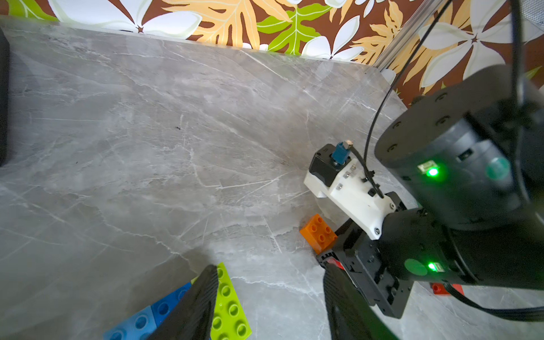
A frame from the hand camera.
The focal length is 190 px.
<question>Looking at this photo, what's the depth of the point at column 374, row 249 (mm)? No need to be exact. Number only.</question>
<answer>180</answer>
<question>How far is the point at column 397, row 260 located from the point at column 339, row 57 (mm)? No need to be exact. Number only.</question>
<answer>613</answer>
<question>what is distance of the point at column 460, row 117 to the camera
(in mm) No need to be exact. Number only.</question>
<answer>98</answer>
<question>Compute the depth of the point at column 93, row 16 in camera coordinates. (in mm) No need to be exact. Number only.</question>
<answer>330</answer>
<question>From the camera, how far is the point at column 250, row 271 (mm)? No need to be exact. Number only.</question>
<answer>228</answer>
